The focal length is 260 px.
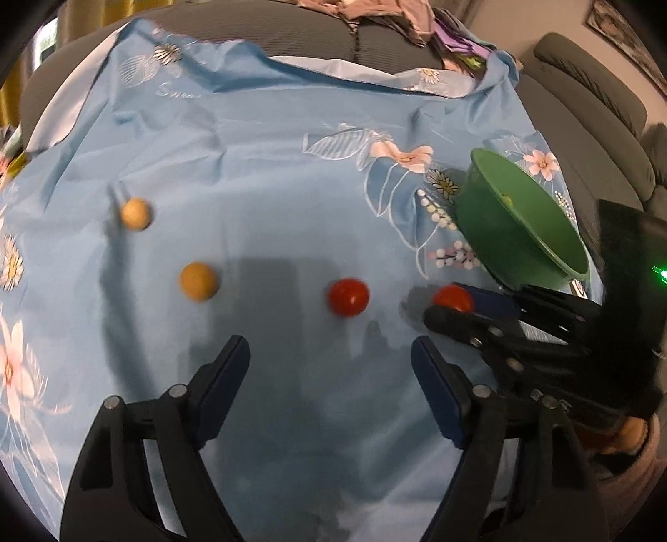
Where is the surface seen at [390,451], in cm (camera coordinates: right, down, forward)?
(3.5, 11.1, 12.7)

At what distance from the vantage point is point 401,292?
201mm

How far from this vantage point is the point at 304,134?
241 mm

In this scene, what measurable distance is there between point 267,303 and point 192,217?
0.339 feet

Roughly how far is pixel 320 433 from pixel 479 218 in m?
0.23

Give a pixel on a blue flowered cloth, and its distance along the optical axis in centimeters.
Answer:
(271,146), 22.3 centimeters

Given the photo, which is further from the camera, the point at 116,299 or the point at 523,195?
the point at 523,195

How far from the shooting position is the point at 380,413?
143mm

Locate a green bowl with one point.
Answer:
[521,234]

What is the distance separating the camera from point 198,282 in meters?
0.14

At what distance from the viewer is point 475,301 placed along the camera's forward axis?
0.16 meters

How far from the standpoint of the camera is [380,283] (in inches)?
7.93

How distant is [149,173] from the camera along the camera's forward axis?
171mm

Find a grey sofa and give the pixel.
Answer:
(584,84)

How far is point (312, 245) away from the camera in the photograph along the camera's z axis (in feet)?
0.67

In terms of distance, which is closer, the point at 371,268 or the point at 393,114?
the point at 371,268

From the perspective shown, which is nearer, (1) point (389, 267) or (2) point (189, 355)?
(2) point (189, 355)

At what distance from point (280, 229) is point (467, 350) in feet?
0.59

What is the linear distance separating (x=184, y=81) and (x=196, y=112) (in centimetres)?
15.5

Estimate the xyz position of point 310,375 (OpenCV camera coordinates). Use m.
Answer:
(-0.015, 0.064, 0.149)
